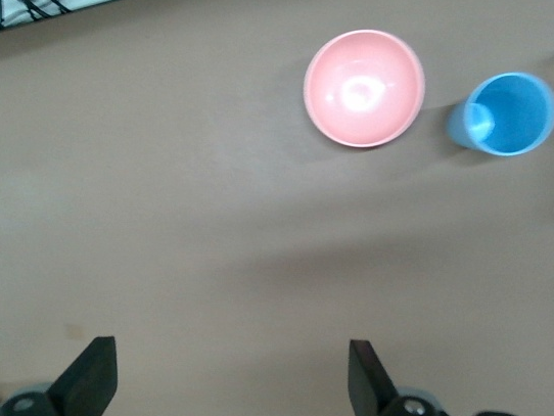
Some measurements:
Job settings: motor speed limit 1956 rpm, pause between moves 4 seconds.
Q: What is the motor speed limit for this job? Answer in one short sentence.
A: The motor speed limit is 1956 rpm.
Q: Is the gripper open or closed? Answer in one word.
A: Open
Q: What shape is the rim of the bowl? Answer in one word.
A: Round
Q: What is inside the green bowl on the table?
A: The bowl is pink, and it's empty.
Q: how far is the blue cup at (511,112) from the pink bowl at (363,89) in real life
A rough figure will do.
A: 17 cm.
